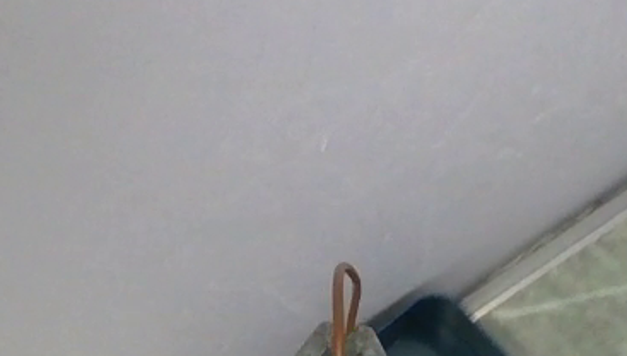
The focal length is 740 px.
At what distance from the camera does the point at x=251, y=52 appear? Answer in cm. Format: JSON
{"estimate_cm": 22.1}
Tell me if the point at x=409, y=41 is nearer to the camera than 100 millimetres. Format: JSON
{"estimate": false}
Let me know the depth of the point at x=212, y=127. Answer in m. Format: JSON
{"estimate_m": 0.237}
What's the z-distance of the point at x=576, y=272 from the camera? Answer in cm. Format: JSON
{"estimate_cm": 52.2}
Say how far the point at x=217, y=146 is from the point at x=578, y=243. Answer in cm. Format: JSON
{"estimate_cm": 37.4}
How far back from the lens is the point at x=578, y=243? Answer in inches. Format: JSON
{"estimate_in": 21.1}
